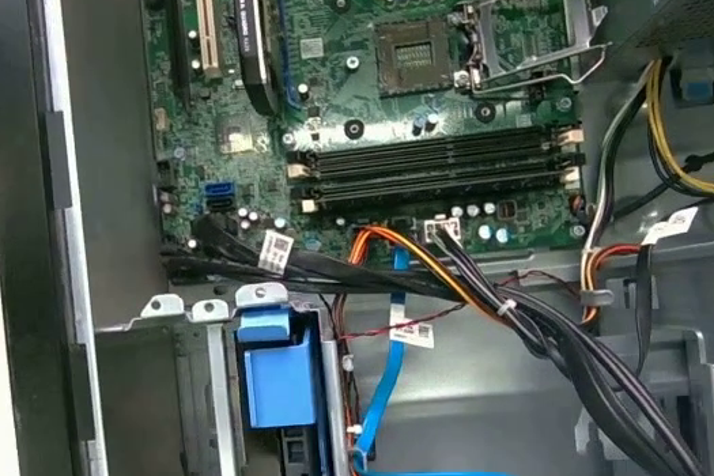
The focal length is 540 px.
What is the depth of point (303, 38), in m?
0.317
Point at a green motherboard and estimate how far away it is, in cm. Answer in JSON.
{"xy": [367, 46], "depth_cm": 31.3}
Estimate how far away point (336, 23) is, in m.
0.315
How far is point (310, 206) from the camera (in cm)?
29.6
